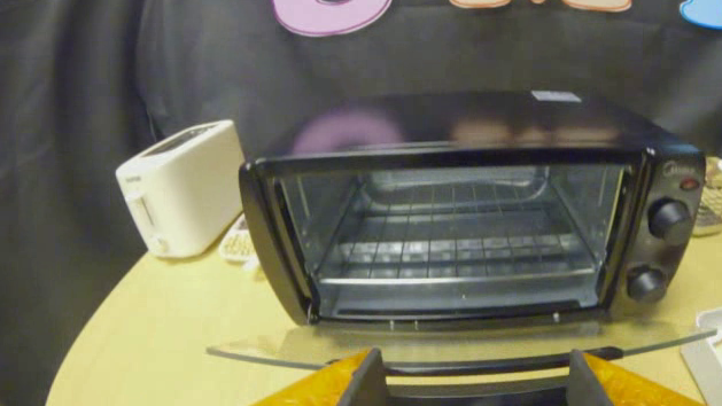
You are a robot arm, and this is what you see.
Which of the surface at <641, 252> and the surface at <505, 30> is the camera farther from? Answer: surface at <505, 30>
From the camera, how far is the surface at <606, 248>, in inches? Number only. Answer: 9.4
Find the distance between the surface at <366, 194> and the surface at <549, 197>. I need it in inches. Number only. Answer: 8.5
